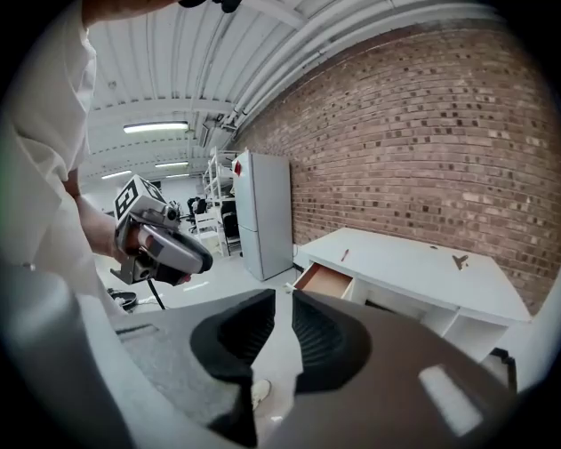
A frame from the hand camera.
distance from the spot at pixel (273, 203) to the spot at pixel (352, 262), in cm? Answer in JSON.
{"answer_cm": 110.4}
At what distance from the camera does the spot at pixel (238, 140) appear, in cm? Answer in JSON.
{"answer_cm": 285.8}
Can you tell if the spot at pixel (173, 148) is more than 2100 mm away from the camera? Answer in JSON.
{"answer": true}
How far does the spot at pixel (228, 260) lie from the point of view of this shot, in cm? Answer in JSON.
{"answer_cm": 221.4}
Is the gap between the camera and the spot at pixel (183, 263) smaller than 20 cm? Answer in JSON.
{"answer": true}
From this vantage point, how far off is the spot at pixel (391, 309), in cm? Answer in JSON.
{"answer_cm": 81.3}
